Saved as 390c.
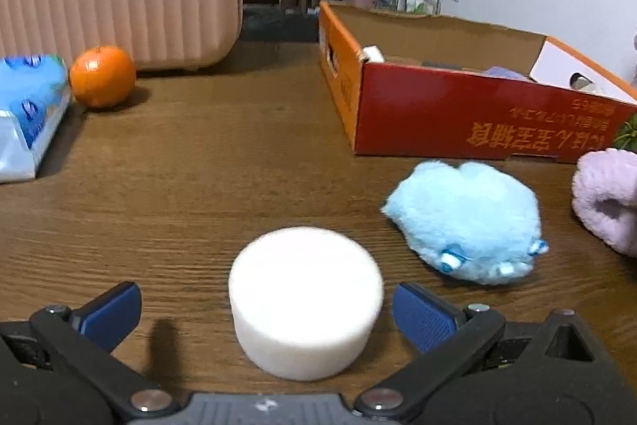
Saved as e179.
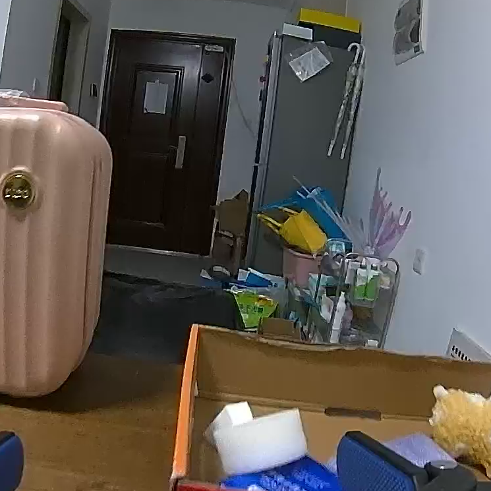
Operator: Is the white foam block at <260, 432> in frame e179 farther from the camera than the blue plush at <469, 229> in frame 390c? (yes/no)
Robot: Yes
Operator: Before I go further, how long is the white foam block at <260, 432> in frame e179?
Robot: 0.056 meters
